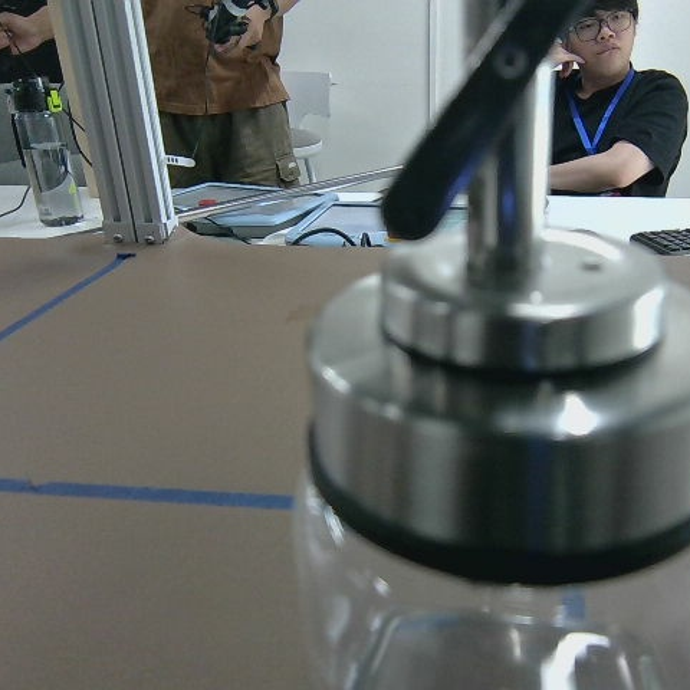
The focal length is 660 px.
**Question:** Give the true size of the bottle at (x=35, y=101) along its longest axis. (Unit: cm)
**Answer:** Approx. 23.4 centimeters.

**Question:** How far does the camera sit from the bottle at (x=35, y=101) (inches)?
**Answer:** Approx. 41.5 inches.

